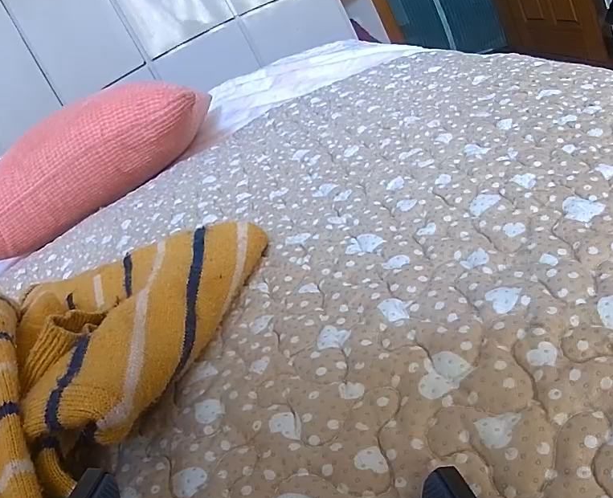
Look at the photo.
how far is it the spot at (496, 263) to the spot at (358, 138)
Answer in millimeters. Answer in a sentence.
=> Between the spot at (496, 263) and the spot at (358, 138), the distance is 229 millimeters.
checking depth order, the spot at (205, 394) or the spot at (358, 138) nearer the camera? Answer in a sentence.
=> Weighing the spot at (205, 394) against the spot at (358, 138) for camera distance, the nearer is the spot at (205, 394).
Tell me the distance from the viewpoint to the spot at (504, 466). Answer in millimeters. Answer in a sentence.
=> From the viewpoint of this photo, the spot at (504, 466) is 124 millimeters away.
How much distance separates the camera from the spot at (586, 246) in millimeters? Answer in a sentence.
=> The spot at (586, 246) has a depth from the camera of 187 millimeters.
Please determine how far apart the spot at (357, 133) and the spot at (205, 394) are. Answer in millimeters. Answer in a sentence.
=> The 3D distance between the spot at (357, 133) and the spot at (205, 394) comes to 282 millimeters.
